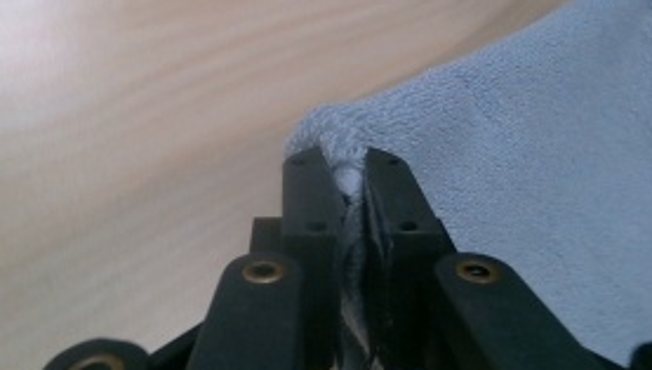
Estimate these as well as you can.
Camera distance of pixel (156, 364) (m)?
0.063
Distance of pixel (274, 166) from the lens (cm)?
21.3
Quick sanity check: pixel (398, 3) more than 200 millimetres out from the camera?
Yes
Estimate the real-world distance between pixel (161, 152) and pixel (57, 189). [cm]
4.1
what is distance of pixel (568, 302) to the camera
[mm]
206
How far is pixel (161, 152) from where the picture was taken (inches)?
7.7
